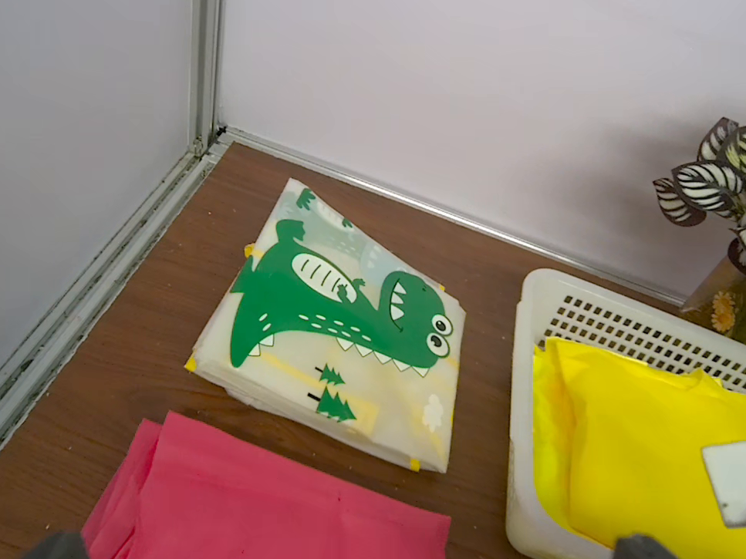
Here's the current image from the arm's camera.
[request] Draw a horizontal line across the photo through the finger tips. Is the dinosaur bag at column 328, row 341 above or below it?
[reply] Above.
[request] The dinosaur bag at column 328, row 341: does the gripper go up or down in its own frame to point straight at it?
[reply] Down.
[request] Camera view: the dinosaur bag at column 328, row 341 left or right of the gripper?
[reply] Left.
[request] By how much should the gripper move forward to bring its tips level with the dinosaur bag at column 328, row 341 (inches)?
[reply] 12.5 inches.
